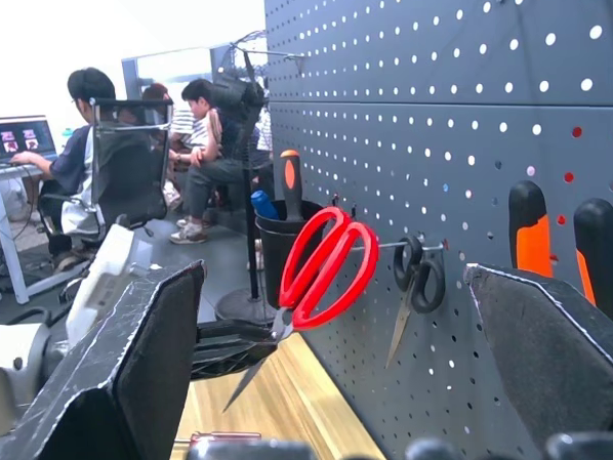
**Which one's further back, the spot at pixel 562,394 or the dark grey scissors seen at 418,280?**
The dark grey scissors seen at 418,280

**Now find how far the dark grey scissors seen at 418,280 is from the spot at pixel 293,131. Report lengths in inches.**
14.0 inches

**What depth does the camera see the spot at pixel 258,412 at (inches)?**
21.2 inches

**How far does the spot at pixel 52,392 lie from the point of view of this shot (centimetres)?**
5.9 centimetres

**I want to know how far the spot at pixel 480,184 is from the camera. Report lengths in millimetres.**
278 millimetres

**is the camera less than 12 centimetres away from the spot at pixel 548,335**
Yes

